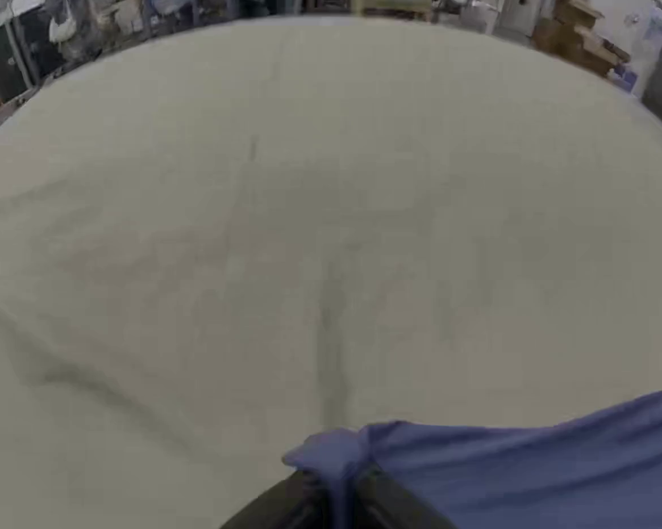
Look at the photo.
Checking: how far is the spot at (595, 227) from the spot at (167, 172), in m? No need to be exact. 0.37 meters
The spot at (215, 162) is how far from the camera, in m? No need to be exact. 0.26 meters
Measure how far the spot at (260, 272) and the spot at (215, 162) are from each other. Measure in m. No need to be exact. 0.13 meters
